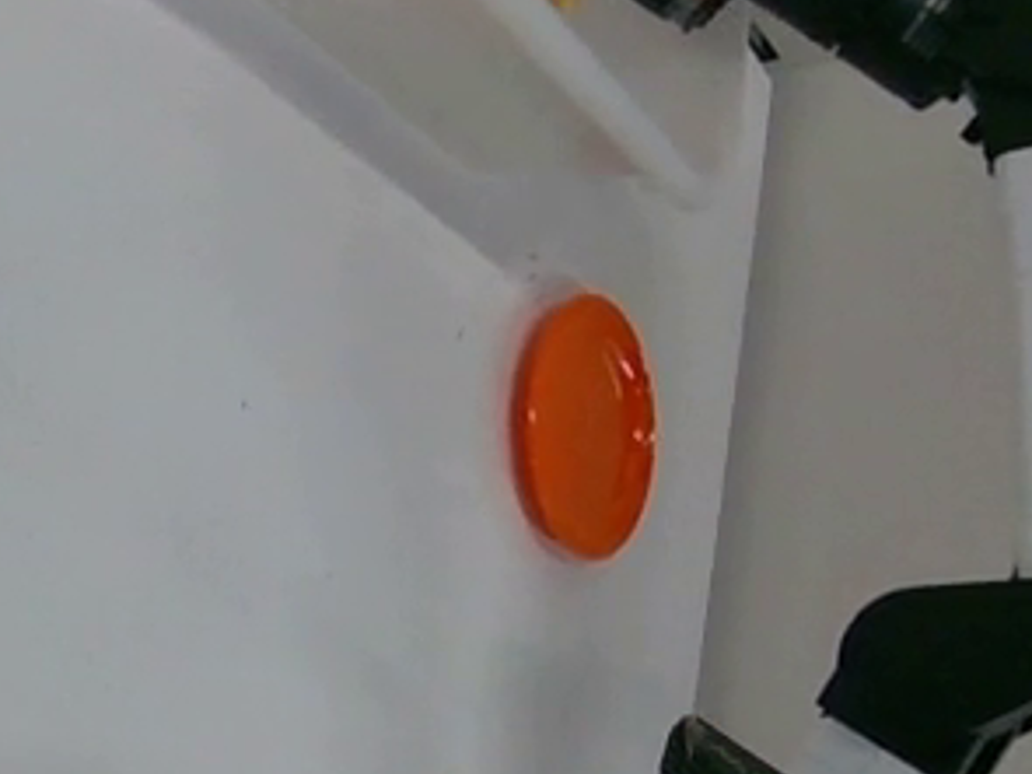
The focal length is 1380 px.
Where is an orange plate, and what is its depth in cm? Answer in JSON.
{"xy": [582, 383], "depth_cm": 78.1}
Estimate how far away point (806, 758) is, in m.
0.57
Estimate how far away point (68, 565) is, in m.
0.50
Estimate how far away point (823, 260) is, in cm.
100.2
